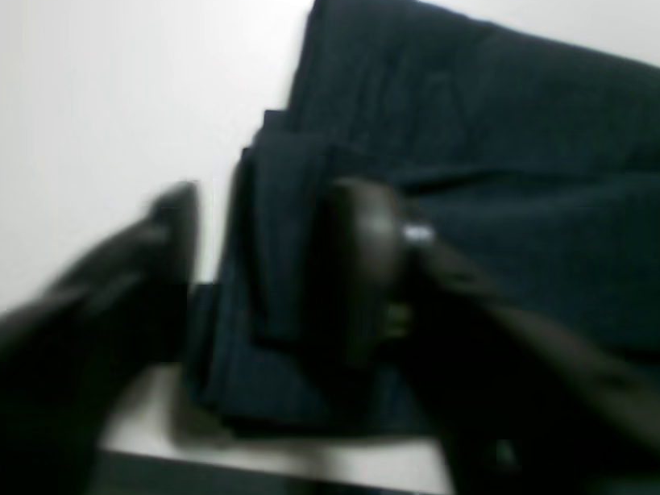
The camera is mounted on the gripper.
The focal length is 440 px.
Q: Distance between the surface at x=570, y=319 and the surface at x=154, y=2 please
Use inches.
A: Close to 6.2 inches.
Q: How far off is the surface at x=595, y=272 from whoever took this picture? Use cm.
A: Roughly 14.3 centimeters.
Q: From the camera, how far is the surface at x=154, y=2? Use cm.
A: About 12.3 centimeters.
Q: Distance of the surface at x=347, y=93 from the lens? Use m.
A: Roughly 0.130 meters.
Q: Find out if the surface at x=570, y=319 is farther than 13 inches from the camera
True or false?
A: false
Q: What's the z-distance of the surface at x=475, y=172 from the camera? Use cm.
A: Maybe 13.5 centimeters.
